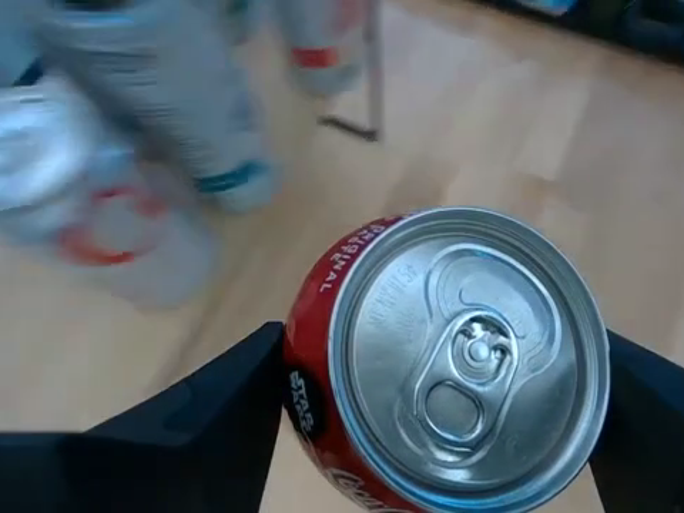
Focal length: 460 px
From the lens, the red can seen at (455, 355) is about 7.9 centimeters away.
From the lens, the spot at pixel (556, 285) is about 8.4 centimeters away.
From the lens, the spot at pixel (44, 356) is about 43.3 centimeters away.
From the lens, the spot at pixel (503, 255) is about 8.5 centimeters away.
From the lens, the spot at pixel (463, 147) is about 47.1 centimeters away.
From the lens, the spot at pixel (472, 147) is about 47.0 centimeters away.
